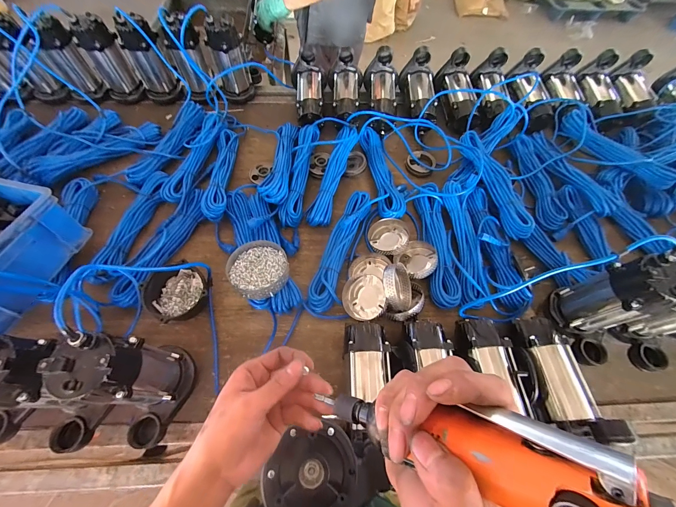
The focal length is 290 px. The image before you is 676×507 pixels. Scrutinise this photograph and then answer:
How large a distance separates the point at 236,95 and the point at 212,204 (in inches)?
20.75

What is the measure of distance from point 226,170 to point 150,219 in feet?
0.818

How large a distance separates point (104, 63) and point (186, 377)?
103.3 cm

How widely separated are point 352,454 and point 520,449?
0.889ft

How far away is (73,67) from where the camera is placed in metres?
0.940

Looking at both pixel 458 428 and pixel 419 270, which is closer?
pixel 458 428

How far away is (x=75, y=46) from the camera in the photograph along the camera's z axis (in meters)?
0.909

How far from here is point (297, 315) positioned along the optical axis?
2.213 feet

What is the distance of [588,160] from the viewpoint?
911mm

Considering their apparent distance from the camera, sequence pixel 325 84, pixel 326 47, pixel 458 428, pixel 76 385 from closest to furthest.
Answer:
pixel 458 428 → pixel 76 385 → pixel 325 84 → pixel 326 47

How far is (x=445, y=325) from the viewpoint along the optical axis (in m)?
0.670

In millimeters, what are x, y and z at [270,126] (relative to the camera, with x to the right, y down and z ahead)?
(-246, -461, 1047)

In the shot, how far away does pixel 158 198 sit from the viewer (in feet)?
2.664

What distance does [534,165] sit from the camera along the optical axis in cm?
90.6

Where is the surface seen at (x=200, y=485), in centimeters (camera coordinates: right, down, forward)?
(-11.8, 19.9, 24.8)

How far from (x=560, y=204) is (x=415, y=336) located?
0.614m

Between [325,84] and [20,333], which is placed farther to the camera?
[325,84]

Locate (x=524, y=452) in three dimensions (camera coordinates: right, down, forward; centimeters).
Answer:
(9.2, 9.8, 14.2)

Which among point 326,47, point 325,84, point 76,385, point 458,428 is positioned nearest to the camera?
point 458,428

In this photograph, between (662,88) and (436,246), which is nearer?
(436,246)

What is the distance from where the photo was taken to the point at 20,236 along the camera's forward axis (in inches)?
22.40

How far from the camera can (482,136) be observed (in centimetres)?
95.2

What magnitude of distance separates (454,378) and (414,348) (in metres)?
0.434
